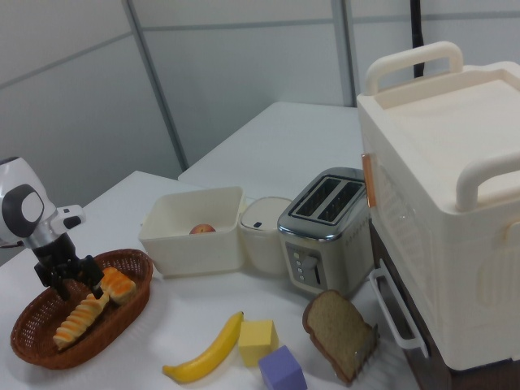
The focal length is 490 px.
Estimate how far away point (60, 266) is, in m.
1.049
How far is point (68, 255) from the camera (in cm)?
102.9
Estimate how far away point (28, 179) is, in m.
0.946
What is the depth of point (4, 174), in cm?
91.0
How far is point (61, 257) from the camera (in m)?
1.017
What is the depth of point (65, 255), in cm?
102.3
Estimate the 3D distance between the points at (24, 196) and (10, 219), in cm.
5.4
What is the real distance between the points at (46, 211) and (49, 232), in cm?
4.3
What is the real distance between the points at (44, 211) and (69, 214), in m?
0.050
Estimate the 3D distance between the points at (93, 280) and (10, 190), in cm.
26.3
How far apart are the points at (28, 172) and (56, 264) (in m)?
0.199
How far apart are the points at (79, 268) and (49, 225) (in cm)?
12.8
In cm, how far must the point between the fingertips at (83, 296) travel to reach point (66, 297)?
4.4
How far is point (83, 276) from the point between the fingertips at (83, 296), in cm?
7.6
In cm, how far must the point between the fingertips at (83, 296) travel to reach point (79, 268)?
8.2
